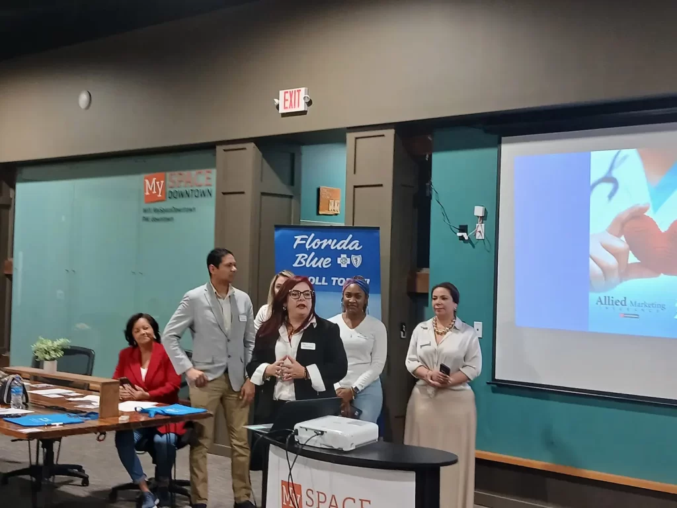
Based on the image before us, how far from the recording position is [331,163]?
655 centimetres

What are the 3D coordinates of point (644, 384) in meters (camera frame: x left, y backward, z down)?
(-1.74, -3.99, 0.74)

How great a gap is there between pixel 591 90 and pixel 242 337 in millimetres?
2563

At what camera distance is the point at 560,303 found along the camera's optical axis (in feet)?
14.1

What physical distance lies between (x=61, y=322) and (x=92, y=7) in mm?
3386

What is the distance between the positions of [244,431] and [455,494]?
1.32 m

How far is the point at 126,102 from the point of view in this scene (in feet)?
22.6

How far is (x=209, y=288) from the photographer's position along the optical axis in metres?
4.36

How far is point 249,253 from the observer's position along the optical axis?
582 cm

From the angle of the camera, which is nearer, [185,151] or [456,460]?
[456,460]

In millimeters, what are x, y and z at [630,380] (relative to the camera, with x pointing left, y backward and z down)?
(-1680, -4035, 725)

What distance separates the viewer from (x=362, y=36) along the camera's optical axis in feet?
16.7

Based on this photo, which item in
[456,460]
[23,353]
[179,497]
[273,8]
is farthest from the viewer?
[23,353]

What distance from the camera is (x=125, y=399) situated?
14.1ft

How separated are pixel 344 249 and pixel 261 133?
165 cm

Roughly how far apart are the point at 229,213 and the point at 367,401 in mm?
2333

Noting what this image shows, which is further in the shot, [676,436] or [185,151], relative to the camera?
[185,151]

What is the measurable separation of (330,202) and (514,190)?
235 centimetres

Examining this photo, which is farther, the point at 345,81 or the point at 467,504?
the point at 345,81

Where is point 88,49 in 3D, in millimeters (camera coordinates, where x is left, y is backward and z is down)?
(2597, -7293, -2129)

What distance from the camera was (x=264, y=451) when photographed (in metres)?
2.84

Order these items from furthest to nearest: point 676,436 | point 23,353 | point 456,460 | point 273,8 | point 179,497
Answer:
point 23,353, point 273,8, point 179,497, point 676,436, point 456,460

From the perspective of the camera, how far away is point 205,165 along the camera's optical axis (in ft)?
20.9
